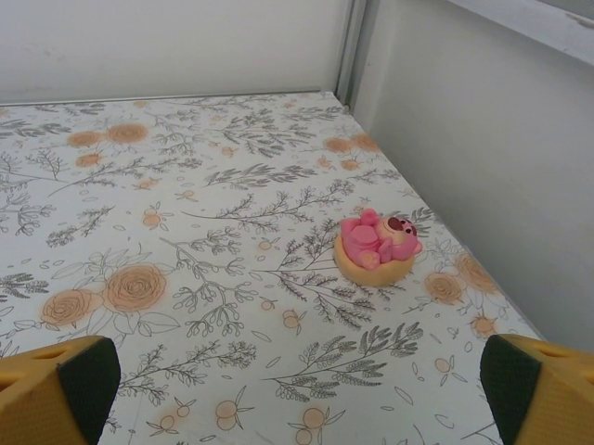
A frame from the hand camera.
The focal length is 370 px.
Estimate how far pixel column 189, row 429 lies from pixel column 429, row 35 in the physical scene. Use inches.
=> 19.1 inches
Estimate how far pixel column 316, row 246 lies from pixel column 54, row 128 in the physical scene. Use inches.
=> 11.8 inches
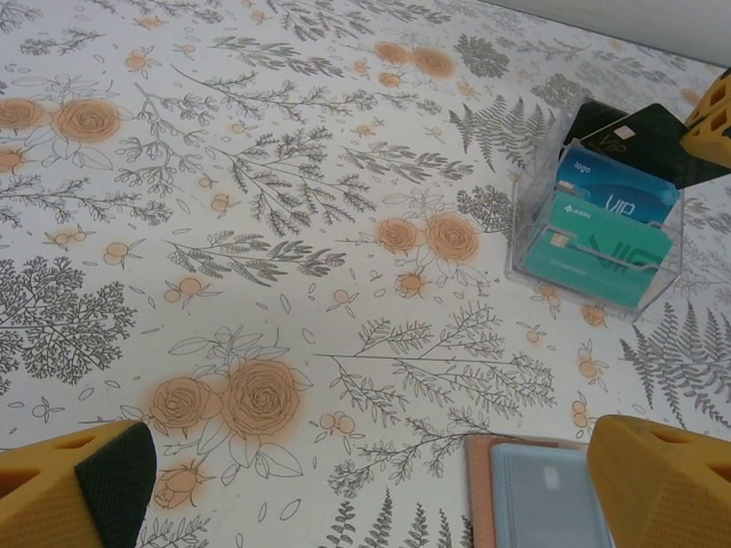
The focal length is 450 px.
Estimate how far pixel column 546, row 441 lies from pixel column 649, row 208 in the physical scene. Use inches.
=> 7.1 inches
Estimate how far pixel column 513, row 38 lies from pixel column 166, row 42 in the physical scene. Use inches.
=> 13.6 inches
